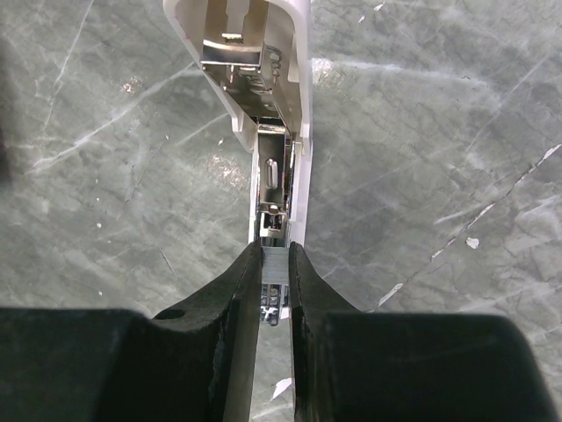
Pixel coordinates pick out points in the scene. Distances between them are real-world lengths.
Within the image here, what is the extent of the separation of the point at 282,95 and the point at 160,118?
0.112 meters

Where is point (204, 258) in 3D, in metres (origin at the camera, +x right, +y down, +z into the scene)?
(-0.048, 0.029, 0.199)

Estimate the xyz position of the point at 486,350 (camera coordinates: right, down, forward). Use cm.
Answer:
(1.9, 1.3, 3.2)

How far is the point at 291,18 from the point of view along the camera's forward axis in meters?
0.067

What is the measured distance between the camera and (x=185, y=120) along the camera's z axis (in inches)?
7.15

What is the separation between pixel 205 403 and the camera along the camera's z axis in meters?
0.061

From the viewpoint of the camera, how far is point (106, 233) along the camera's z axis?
202 mm

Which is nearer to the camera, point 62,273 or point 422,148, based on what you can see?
point 422,148

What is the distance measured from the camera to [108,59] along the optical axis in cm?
17.8

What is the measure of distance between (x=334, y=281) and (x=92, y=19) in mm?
187

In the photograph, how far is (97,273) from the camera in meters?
0.210

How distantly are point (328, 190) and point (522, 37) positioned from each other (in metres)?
0.113

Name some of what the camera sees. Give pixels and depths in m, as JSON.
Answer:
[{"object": "white stapler", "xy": [282, 53], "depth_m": 0.075}]

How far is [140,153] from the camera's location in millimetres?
189

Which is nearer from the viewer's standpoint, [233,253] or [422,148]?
[422,148]

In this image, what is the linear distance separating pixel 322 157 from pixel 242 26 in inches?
4.59

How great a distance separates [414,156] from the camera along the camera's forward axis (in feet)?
0.570
